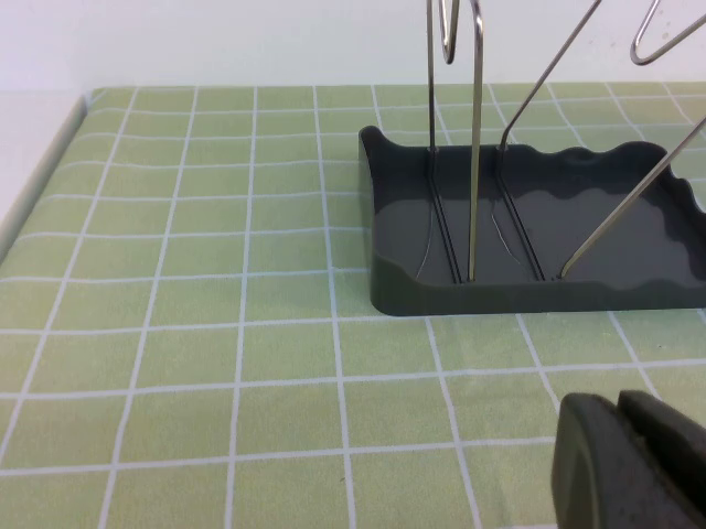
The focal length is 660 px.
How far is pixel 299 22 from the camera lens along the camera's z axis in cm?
60.3

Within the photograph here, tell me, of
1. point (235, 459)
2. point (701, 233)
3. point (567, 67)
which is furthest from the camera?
point (567, 67)

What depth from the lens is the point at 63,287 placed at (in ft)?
1.325

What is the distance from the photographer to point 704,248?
0.442 meters

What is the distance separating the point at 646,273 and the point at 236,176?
11.67 inches

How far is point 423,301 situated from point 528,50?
13.70 inches

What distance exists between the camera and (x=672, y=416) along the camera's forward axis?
0.100 m

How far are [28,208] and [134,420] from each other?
9.36 inches

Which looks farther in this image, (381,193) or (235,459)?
(381,193)

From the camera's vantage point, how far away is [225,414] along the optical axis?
0.327m

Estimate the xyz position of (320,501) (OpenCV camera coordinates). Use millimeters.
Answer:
(-12, 99, 291)

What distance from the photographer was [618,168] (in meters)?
0.517

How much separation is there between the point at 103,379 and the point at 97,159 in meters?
0.245

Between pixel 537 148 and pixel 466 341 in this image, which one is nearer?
pixel 466 341

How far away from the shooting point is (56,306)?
389 millimetres

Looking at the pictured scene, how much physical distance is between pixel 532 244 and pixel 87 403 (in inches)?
11.40

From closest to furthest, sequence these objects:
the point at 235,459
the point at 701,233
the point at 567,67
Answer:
1. the point at 235,459
2. the point at 701,233
3. the point at 567,67

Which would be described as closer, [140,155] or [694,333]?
[694,333]

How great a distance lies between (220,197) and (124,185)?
0.245 ft

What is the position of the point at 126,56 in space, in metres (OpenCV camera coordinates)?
(-0.204, -0.200, 0.617)

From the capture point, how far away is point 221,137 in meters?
0.560

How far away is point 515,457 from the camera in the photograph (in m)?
0.310

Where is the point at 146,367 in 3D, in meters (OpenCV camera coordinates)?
(-0.106, 0.050, 0.352)
